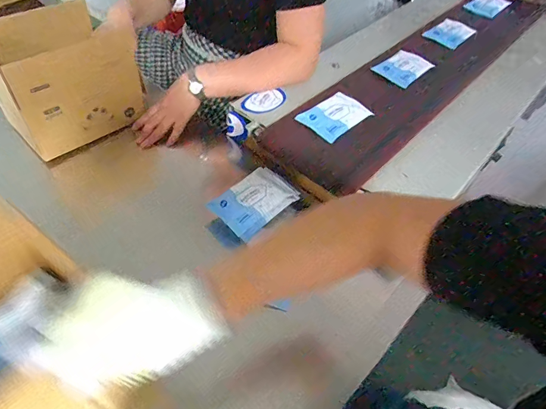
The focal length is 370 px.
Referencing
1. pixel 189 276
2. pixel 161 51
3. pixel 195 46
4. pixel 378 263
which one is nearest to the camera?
pixel 189 276

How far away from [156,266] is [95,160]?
269 millimetres

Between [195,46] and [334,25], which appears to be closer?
[334,25]

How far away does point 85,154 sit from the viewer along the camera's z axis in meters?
0.76

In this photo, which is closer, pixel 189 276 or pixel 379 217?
pixel 189 276

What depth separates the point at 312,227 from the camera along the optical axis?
534 mm

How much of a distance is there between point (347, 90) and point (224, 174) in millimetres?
400

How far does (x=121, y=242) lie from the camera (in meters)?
0.83

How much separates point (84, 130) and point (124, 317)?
0.57 meters

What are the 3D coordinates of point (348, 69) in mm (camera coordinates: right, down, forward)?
(181, -328, 916)

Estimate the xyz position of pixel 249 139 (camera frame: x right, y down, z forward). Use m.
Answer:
(-0.048, -0.126, 0.729)

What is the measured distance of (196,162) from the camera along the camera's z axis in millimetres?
815

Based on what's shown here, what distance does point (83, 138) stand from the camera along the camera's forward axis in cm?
74.1

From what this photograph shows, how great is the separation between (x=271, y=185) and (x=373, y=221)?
0.823ft

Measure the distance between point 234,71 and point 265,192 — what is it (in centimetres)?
36.8

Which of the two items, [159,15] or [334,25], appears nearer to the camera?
[334,25]

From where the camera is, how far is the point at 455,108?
0.42 m

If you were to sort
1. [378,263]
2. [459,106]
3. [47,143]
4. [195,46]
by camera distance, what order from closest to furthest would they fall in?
[459,106] < [378,263] < [47,143] < [195,46]

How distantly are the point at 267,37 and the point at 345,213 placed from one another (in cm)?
58.9

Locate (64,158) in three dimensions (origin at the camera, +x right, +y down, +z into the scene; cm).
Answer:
(-42.9, -9.5, 74.5)

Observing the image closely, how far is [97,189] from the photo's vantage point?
2.596ft

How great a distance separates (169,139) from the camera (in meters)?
0.79

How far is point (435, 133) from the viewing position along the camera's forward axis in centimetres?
48.4
